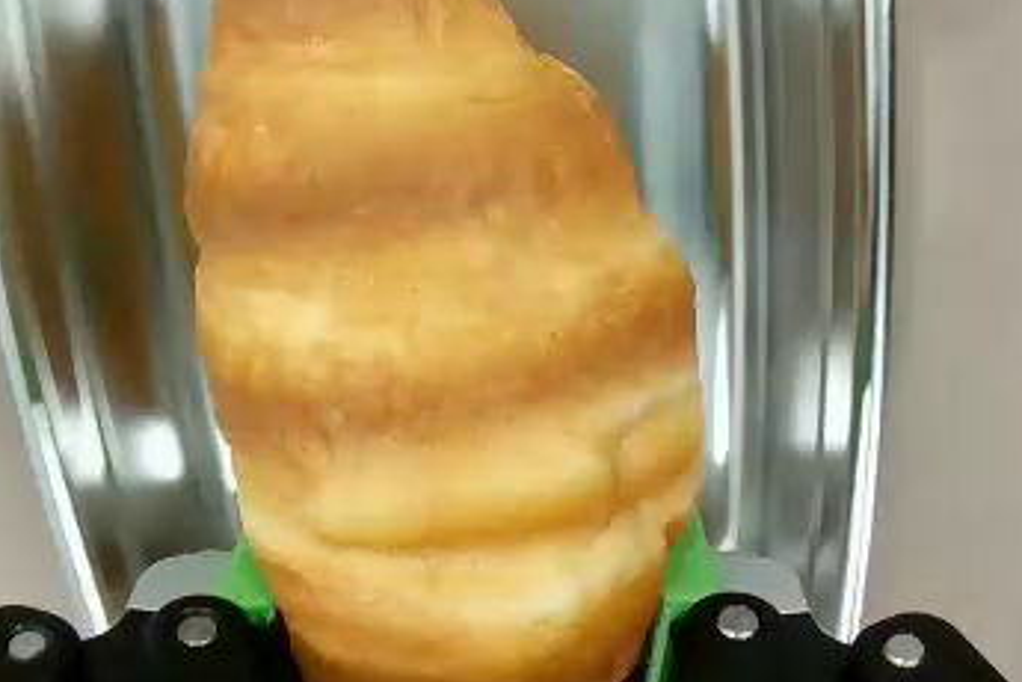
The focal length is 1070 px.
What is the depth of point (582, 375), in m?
0.098
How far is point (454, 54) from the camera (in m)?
0.099
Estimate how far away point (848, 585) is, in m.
0.156
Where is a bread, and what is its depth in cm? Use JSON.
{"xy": [445, 300], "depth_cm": 9.5}
